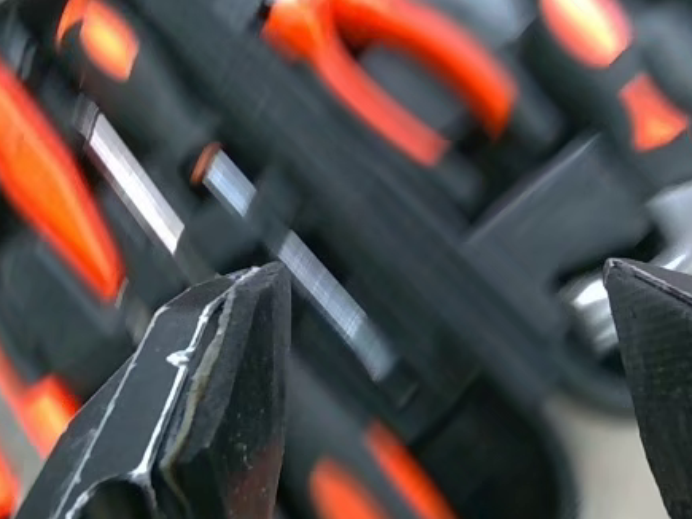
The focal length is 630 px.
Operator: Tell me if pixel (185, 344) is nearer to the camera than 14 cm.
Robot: Yes
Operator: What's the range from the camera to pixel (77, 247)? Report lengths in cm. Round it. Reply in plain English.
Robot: From where the picture was taken, pixel (77, 247) is about 18 cm away.
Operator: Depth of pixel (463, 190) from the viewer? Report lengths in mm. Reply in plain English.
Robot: The range from the camera to pixel (463, 190) is 179 mm.
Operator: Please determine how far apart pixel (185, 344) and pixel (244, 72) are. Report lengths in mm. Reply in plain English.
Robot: The distance from pixel (185, 344) to pixel (244, 72) is 145 mm.
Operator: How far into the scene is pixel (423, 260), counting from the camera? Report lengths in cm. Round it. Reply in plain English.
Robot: The z-distance from the camera to pixel (423, 260) is 17 cm.
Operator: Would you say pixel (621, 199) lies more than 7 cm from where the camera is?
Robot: Yes
